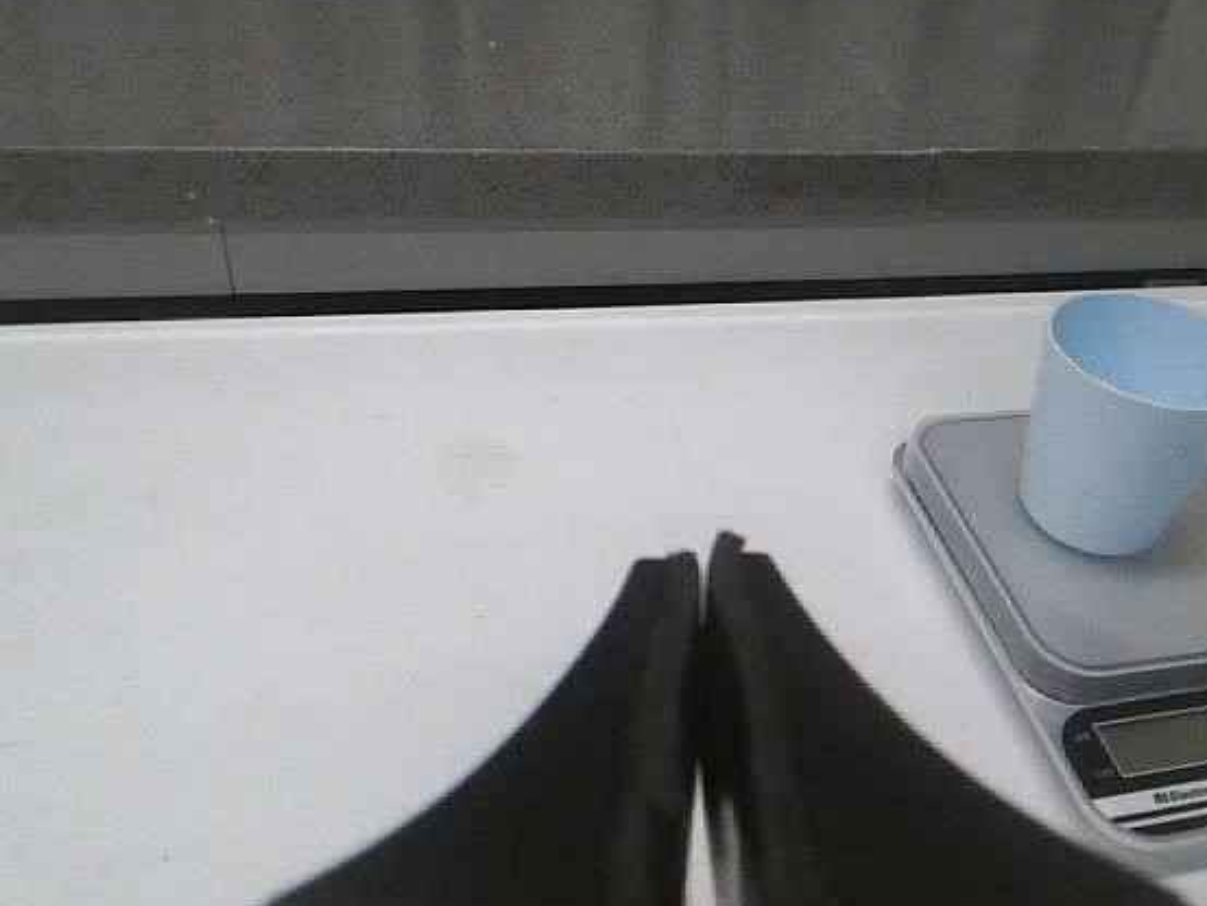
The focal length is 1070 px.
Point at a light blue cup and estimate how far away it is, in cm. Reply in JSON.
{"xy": [1162, 409], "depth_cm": 36.2}
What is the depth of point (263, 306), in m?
0.579
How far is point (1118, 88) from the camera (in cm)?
68.8
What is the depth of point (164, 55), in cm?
59.9
